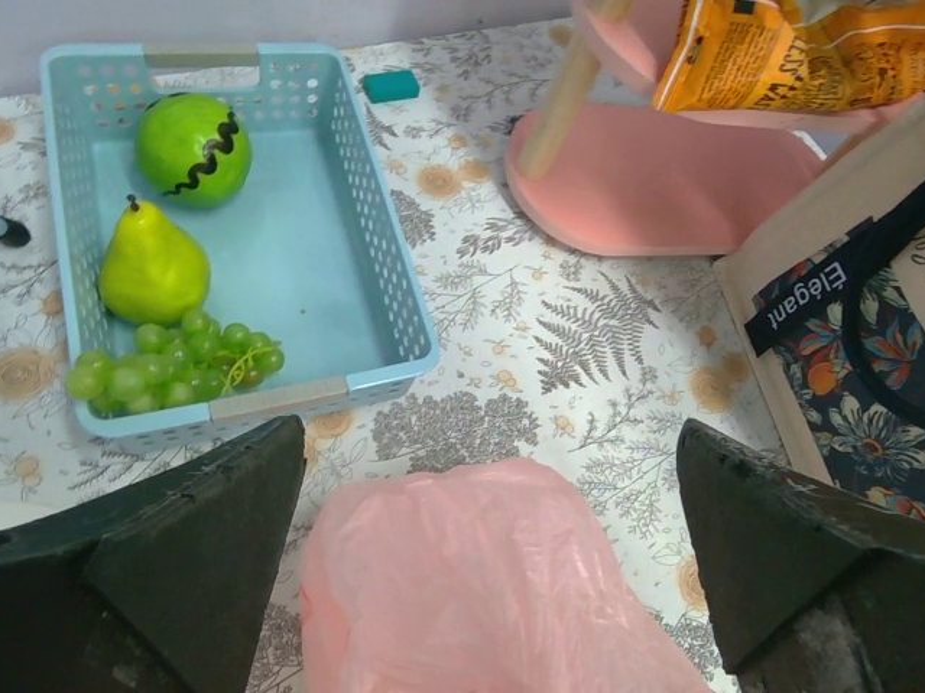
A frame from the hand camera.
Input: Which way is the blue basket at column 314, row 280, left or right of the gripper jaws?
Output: left
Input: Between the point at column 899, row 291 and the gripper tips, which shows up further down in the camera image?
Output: the gripper tips
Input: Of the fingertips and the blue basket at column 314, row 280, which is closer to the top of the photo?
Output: the blue basket at column 314, row 280
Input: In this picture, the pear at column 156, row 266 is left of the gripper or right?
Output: left
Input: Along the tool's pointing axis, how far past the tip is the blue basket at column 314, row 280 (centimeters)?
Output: 28.1
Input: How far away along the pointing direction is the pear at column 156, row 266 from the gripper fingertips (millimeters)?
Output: 214
